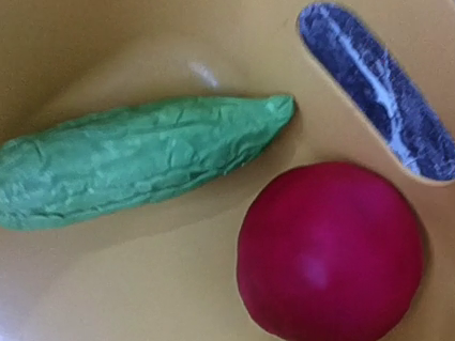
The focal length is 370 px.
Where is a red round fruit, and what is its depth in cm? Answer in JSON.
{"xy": [331, 249], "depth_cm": 12.6}
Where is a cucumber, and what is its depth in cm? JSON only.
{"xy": [103, 164], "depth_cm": 12.0}
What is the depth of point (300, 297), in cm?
12.7
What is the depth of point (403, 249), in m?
0.136
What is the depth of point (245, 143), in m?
0.146
